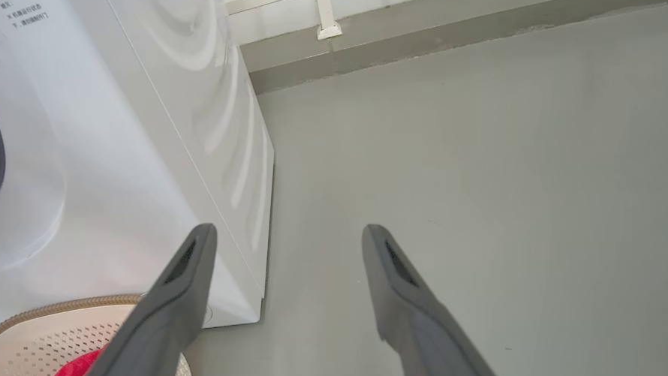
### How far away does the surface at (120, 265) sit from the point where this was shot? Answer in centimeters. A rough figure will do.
40 cm

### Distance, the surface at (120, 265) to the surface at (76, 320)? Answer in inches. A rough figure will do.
5 in

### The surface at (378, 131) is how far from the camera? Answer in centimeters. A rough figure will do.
81 cm

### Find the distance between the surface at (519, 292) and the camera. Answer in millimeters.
504 mm

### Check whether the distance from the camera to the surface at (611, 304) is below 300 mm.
no

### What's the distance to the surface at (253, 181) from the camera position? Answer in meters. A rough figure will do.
0.60 m

